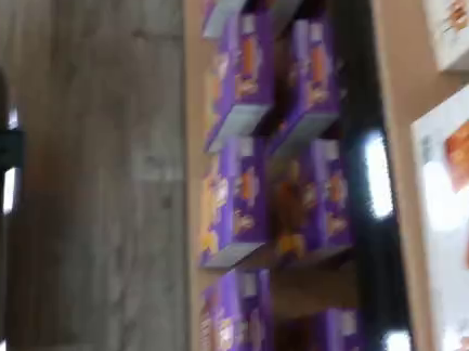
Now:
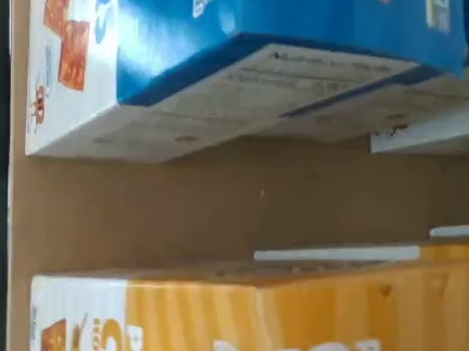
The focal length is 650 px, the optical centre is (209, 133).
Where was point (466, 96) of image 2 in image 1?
out of view
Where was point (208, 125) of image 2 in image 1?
out of view
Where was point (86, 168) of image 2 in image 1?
out of view
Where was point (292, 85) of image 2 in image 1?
out of view
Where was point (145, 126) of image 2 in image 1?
out of view
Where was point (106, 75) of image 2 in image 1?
out of view
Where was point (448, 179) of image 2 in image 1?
out of view
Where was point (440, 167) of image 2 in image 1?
out of view
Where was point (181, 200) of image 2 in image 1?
out of view
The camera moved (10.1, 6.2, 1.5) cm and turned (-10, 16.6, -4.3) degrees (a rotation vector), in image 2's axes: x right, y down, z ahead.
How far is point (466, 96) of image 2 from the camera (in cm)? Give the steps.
Match in image 1: out of view, so can't triangulate
Estimated depth ≈ 30.1 cm
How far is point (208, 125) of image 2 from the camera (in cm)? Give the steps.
Match in image 1: out of view, so can't triangulate
Estimated depth ≈ 25.2 cm
